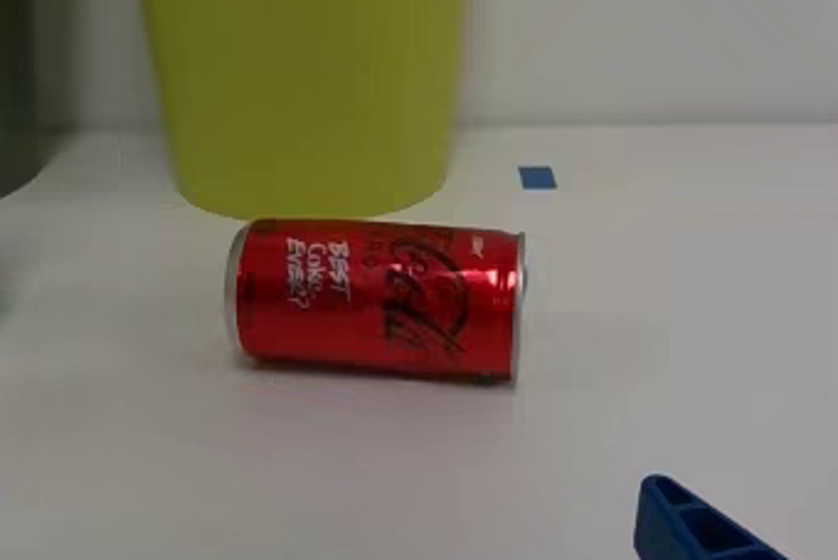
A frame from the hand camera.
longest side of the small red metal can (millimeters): 99
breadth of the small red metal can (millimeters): 55
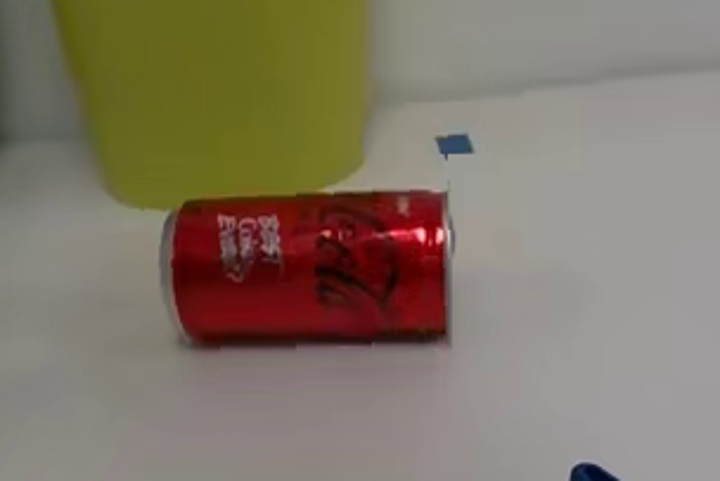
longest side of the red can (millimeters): 102
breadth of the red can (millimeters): 55
